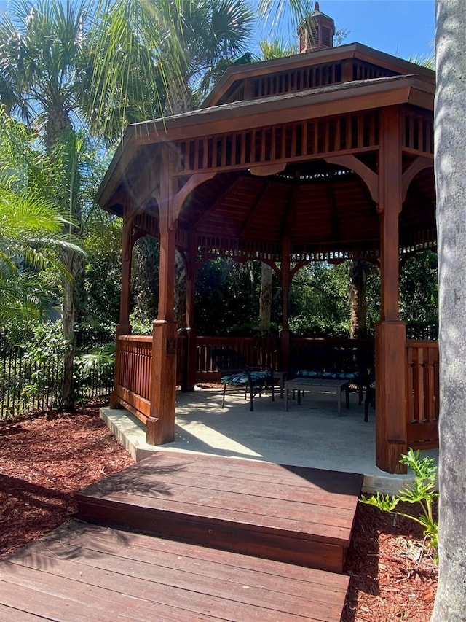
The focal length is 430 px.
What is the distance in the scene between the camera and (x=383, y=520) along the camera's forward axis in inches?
126

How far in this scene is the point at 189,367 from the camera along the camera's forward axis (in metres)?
8.18

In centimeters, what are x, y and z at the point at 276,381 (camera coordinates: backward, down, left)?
(-873, 141, -87)

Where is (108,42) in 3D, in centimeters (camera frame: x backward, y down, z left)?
(-370, -229, 107)

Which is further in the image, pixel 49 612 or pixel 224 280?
pixel 224 280

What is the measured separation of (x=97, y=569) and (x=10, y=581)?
0.44 m

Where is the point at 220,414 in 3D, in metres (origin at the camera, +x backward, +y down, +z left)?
(-6.07, 1.45, 0.18)

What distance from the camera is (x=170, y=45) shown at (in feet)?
11.2

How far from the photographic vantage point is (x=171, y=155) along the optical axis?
181 inches

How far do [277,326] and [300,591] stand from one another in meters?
11.4

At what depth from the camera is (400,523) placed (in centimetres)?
317

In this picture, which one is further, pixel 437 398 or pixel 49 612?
pixel 437 398

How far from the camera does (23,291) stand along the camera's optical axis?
5.34 meters

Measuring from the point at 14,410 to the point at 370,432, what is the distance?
5519 millimetres

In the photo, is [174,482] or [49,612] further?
[174,482]

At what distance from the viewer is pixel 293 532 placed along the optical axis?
2.53 meters

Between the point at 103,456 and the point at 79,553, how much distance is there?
7.43ft

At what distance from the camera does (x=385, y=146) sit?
3.79 metres

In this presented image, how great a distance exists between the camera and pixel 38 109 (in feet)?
33.3

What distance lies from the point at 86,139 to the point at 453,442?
7.74 m

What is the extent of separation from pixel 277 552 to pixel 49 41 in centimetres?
1010

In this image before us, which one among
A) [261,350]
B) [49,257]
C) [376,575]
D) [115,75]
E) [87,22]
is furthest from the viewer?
[261,350]

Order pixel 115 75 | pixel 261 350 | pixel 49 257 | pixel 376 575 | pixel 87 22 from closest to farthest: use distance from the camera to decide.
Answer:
pixel 376 575, pixel 115 75, pixel 87 22, pixel 49 257, pixel 261 350
